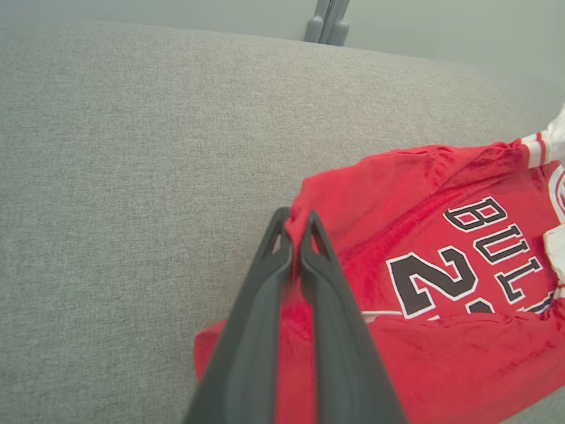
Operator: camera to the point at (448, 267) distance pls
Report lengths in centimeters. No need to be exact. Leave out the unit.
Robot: 23
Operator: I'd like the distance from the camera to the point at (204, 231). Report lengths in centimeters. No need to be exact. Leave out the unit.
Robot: 20
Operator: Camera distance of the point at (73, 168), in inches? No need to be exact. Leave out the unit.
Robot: 8
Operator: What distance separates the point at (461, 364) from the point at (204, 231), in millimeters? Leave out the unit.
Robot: 202
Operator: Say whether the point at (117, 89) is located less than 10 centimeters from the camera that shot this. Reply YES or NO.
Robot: NO
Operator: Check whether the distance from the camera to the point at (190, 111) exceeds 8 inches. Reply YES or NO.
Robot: YES
